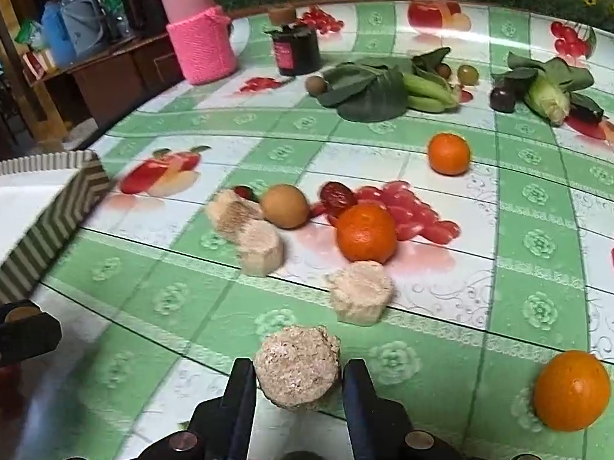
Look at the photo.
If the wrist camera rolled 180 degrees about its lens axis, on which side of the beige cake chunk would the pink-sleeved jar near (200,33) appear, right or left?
right
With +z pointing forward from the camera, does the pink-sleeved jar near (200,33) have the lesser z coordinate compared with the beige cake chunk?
no
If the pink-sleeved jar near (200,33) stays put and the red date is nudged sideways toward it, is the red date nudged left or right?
left
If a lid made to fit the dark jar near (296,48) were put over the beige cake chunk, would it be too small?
no
